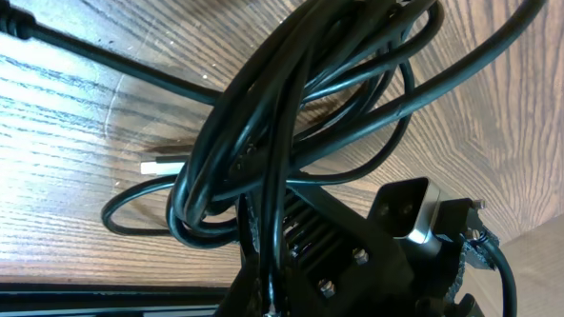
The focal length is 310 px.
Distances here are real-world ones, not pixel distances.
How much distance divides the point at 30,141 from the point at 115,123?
36 mm

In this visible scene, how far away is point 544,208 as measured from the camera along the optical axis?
0.60m

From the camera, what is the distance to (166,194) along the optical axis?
0.633 feet

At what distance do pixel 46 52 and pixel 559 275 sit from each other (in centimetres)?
94.9

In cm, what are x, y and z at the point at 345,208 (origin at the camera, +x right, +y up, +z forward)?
(2.9, -2.3, 14.0)

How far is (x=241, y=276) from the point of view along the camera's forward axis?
0.07 meters

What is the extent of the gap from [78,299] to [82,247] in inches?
2.37

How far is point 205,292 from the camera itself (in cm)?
32.5

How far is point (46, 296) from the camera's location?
220 mm

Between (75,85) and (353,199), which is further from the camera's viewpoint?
(353,199)

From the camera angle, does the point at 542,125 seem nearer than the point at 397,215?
No

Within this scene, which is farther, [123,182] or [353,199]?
[353,199]

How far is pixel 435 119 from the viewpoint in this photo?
0.760 ft

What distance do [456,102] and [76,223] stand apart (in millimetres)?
266

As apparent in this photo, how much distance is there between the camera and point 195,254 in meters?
0.27

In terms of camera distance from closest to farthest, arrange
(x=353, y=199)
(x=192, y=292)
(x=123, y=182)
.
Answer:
1. (x=123, y=182)
2. (x=353, y=199)
3. (x=192, y=292)

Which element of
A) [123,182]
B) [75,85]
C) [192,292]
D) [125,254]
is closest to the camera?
[75,85]

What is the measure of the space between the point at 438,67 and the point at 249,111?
0.16 metres

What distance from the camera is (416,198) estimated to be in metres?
0.18

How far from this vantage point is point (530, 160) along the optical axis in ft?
1.20

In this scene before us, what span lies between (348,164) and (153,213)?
14.4cm

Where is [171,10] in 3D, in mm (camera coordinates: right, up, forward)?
(-41, 55, 115)

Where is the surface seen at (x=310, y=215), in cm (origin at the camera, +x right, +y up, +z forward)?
(1.3, -2.6, 13.9)
